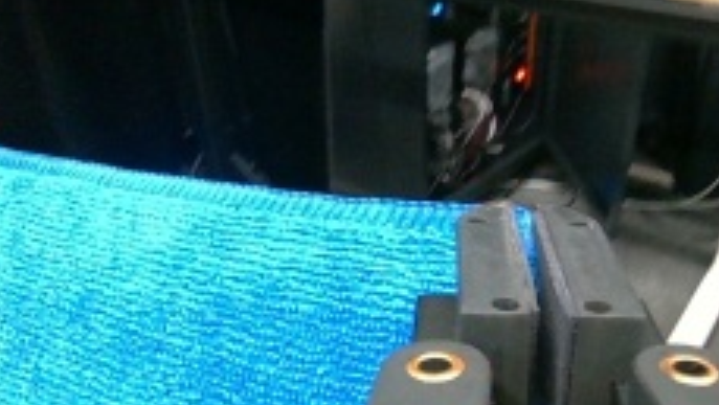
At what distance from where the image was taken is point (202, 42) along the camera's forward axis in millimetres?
1443

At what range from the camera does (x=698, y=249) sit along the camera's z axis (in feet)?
5.336

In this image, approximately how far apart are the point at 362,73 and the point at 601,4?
640 mm

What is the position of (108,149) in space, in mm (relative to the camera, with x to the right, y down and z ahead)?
(-488, -103, 1451)

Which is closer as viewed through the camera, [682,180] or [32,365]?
[32,365]

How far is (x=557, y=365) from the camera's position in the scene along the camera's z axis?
0.257 ft

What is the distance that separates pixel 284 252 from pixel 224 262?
1.5 cm

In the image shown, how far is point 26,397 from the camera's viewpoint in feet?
0.628

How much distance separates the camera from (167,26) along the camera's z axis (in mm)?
1458

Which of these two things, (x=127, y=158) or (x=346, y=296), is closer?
(x=346, y=296)

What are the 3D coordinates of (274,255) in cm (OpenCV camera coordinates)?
(-1.8, 1.2, 15.8)

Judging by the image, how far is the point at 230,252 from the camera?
0.532ft

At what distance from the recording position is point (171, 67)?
149.9cm

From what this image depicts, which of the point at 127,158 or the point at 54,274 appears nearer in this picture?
the point at 54,274

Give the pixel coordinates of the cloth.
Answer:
(86, 365)

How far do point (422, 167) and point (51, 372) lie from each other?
1.422 meters

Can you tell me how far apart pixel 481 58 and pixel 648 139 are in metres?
0.535

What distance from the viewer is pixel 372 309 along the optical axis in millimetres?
142
